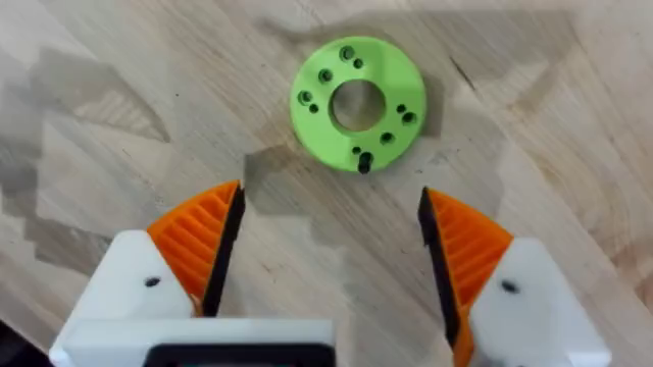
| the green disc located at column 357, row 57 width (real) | 8.7 centimeters |
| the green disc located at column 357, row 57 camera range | 23.4 centimeters |
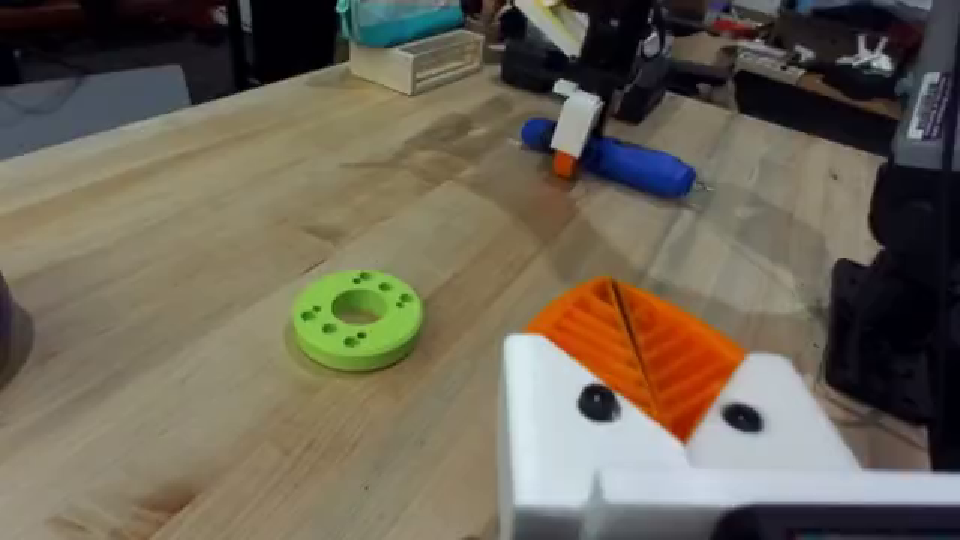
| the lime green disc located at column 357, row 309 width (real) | 8.6 centimeters |
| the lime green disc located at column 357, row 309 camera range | 39.9 centimeters |
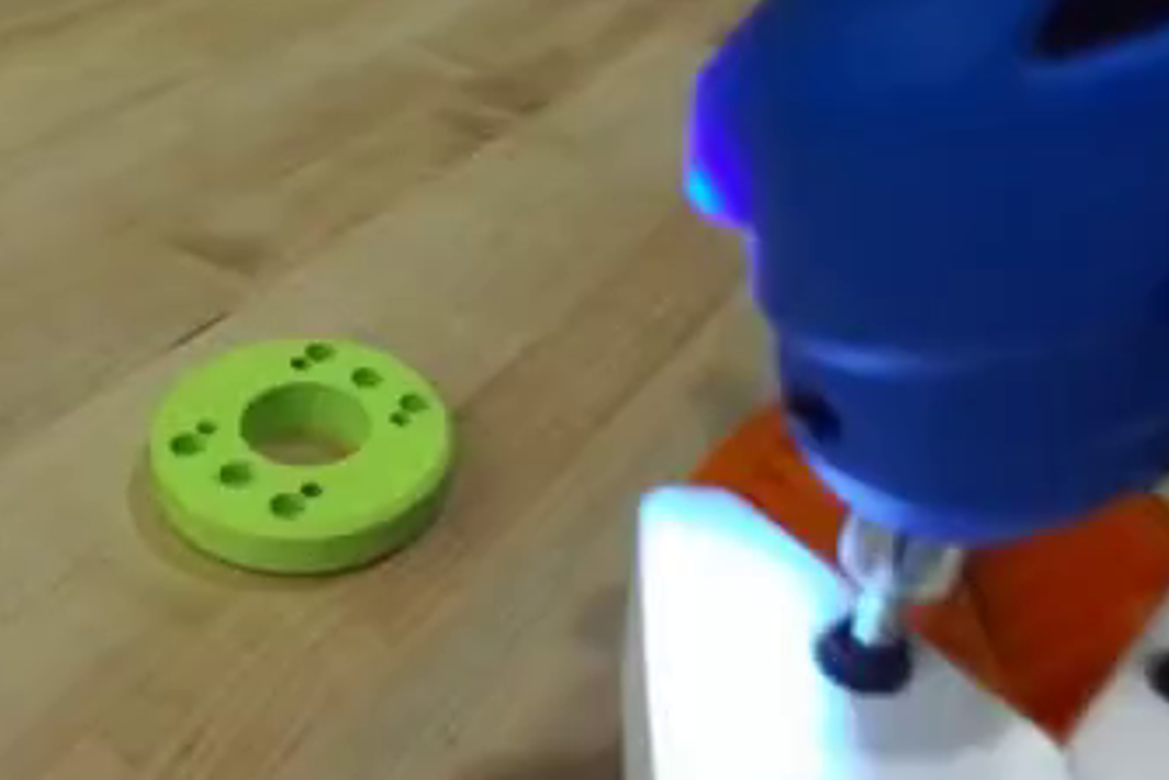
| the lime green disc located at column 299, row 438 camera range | 39.8 centimeters |
